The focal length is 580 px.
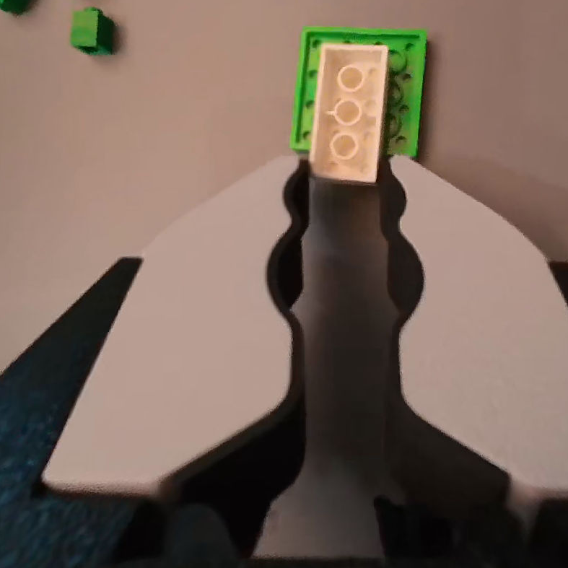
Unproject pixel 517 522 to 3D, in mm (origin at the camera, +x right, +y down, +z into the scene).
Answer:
(24, 24, 61)

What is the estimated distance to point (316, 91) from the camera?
0.440 ft

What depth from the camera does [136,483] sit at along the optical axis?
6.8cm

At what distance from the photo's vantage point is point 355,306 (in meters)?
0.150

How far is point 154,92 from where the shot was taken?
16.1 centimetres

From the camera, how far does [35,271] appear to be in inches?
6.87

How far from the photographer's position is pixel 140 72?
0.532 feet

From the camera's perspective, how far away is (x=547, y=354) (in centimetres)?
7.7

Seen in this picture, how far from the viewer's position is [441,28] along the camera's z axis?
13.9cm

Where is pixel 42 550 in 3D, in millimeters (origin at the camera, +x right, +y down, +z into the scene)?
(-23, 25, 64)

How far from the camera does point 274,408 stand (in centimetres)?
7.4
